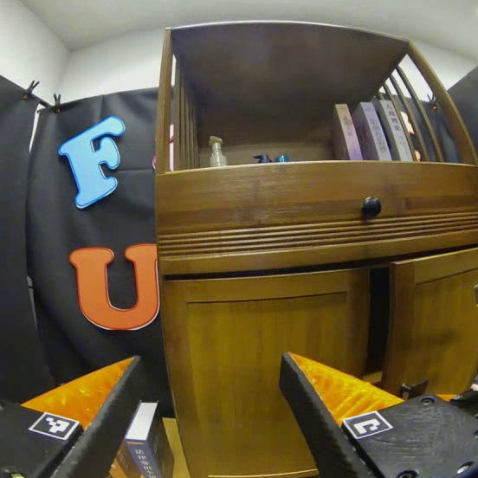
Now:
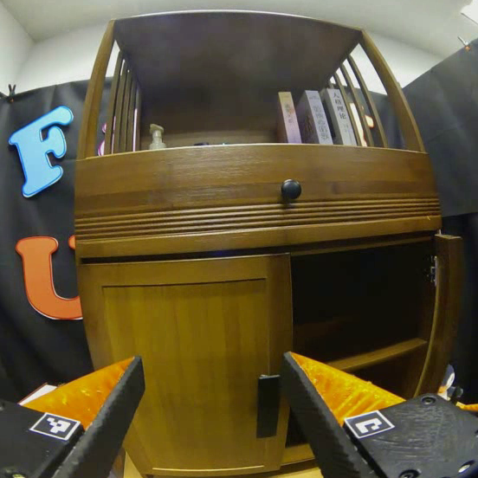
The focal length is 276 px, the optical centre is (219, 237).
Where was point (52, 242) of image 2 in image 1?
[107, 253]
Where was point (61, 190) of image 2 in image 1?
[117, 202]
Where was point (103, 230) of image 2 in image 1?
[190, 247]
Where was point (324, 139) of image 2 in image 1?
[382, 152]
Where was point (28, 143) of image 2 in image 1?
[79, 153]
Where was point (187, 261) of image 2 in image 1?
[275, 276]
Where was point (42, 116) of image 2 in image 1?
[92, 126]
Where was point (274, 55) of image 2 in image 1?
[326, 67]
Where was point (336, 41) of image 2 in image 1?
[384, 52]
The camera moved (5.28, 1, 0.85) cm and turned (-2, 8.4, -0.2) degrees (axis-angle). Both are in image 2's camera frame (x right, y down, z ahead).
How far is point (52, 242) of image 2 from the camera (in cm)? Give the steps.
Same point in image 1: (107, 253)
Lens distortion: too large to triangulate
Depth by eye ≈ 68.6 cm
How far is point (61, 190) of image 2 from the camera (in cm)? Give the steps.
Same point in image 1: (117, 202)
Lens distortion: too large to triangulate
Depth by eye ≈ 70.7 cm
